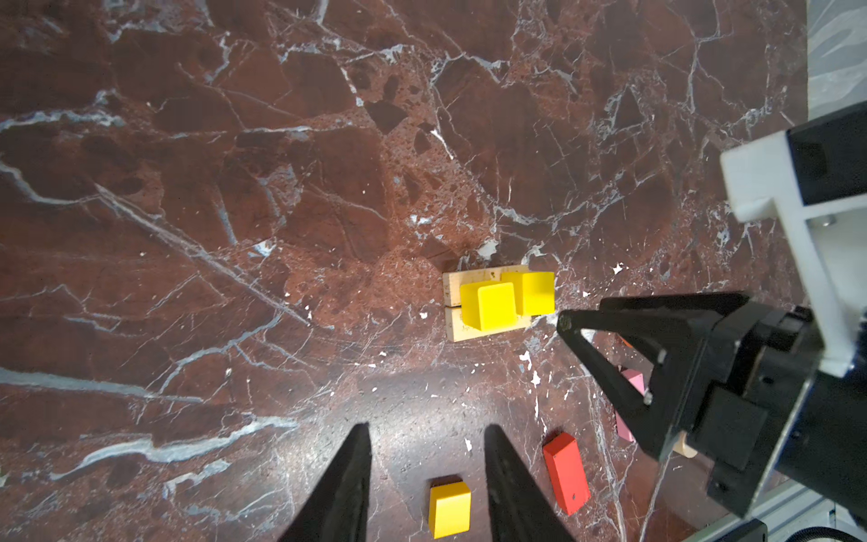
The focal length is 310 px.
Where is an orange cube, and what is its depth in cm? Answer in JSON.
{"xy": [449, 509], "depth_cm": 24.1}
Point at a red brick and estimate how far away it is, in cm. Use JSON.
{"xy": [565, 471], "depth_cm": 28.2}
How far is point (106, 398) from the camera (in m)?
0.18
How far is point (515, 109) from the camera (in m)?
0.28
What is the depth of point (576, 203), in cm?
30.2
